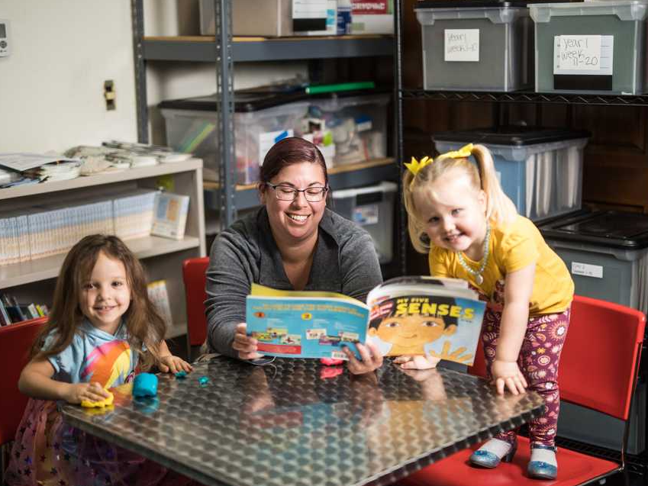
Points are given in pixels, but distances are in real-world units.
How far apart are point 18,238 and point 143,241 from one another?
0.44m

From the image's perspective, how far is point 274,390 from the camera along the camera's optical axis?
1687 mm

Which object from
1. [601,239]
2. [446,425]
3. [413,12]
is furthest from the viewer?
[413,12]

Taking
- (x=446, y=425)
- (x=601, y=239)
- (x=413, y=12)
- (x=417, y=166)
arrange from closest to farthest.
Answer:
(x=446, y=425)
(x=417, y=166)
(x=601, y=239)
(x=413, y=12)

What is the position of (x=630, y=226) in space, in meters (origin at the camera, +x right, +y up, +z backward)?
(0.98, 0.05, -2.84)

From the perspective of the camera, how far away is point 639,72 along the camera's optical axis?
8.41 ft

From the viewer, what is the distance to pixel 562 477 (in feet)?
6.11

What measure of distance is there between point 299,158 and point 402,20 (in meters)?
1.77

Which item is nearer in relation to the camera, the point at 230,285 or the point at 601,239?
the point at 230,285

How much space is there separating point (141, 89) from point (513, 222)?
1.88m

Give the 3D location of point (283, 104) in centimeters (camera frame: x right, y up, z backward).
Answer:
(-15, 50, -321)

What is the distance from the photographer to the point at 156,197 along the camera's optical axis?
315 centimetres

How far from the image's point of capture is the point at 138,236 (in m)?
3.12

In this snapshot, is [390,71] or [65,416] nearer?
[65,416]

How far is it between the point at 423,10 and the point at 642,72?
78 cm

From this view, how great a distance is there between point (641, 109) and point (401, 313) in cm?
169

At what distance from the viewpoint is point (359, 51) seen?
3.40 metres

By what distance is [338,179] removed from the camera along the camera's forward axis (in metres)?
3.40

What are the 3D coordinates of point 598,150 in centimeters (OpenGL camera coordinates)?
(97, 32, -313)

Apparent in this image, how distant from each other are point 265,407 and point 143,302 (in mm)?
530

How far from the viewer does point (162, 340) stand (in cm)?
202

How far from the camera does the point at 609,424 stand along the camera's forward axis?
2.79 m

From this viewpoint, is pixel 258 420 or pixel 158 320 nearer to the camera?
pixel 258 420
